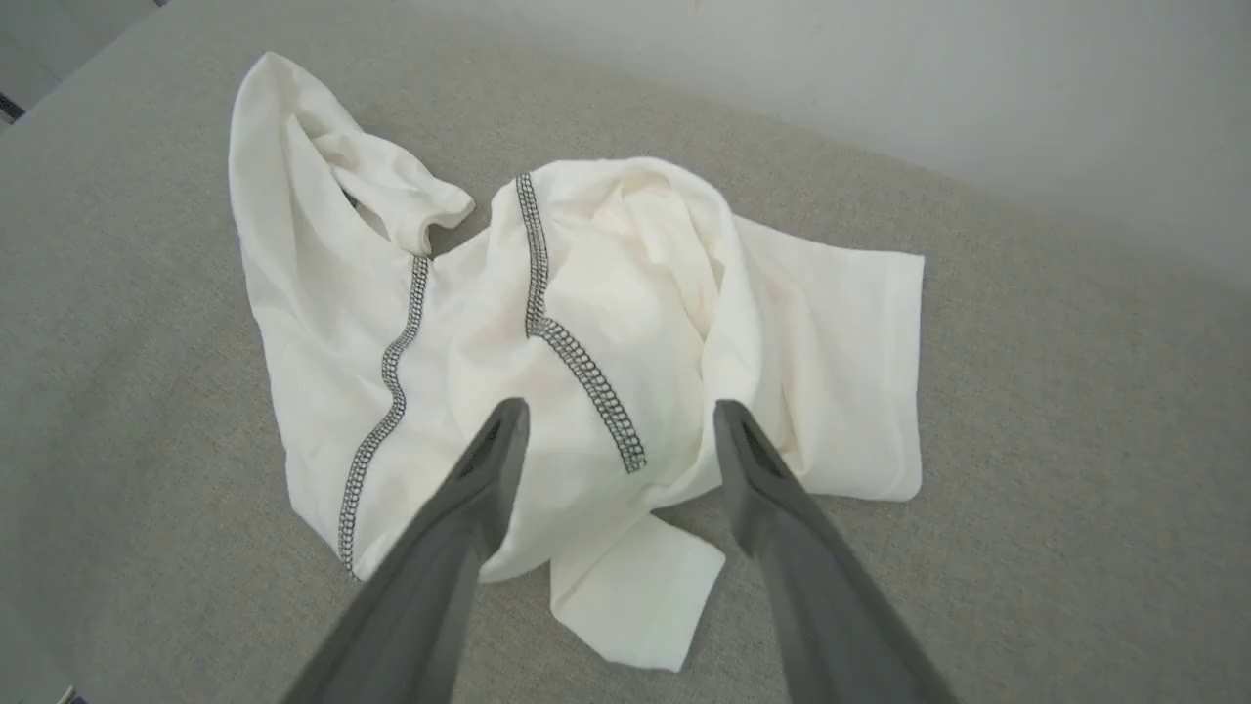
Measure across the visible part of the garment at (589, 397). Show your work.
True span ≈ 34.9 cm
Opposite edges: (250, 304), (918, 488)
Span in the image = √((918 - 250)² + (488 - 304)²) = 693 px
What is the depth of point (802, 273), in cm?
26.0
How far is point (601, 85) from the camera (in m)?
0.353
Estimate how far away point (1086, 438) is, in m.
0.226
